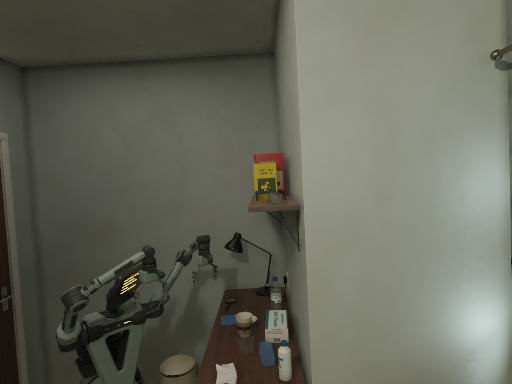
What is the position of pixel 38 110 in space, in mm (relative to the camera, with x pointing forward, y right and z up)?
(2455, -1643, 616)

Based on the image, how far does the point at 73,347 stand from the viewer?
1.515 meters

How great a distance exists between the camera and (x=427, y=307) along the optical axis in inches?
45.67

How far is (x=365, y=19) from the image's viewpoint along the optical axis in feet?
3.671

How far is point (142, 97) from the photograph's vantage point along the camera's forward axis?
2438 millimetres

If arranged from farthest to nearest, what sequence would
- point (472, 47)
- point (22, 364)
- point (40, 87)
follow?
point (40, 87) > point (22, 364) > point (472, 47)

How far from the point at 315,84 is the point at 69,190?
2145mm

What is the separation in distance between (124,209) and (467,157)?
2.214 metres

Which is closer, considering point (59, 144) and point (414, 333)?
point (414, 333)

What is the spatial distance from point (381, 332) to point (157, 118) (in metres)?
2.042

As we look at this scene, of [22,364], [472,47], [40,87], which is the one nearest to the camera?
[472,47]

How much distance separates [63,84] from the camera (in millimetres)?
2443

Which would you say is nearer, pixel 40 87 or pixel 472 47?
pixel 472 47

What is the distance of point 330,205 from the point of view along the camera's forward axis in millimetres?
1149

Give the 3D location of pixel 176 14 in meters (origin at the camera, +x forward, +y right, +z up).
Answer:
(1.792, -0.438, 0.979)

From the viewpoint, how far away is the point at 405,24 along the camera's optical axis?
3.667ft

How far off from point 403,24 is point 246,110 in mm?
1435

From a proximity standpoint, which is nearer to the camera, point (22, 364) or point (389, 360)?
point (389, 360)

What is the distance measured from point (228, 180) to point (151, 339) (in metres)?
1.372

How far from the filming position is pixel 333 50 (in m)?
1.125

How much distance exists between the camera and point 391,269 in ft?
3.793

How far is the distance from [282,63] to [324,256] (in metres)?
1.090

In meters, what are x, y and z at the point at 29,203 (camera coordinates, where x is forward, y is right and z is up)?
(2.451, -1.709, -0.087)
